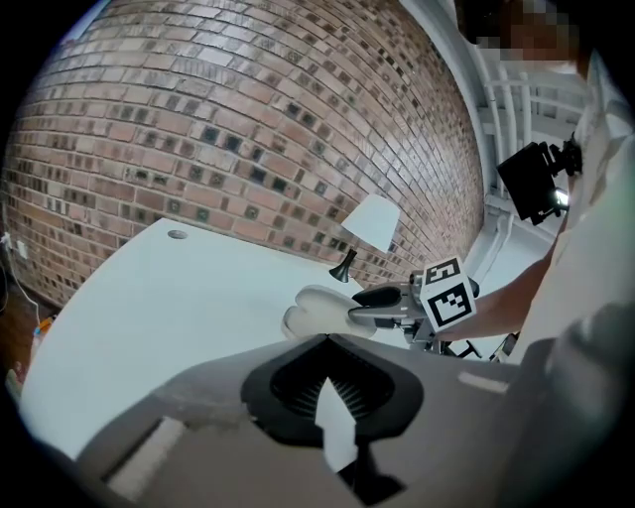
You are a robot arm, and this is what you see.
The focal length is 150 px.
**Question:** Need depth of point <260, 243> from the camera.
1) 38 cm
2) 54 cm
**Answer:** 2

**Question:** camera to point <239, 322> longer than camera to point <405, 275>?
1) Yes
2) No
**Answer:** 2

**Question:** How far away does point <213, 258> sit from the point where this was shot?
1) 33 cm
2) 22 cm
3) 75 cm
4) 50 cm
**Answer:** 1

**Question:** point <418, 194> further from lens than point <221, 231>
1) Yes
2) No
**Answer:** 1

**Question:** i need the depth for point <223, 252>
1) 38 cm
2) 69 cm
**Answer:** 1

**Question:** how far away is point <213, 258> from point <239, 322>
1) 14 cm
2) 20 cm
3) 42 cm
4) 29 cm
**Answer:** 2

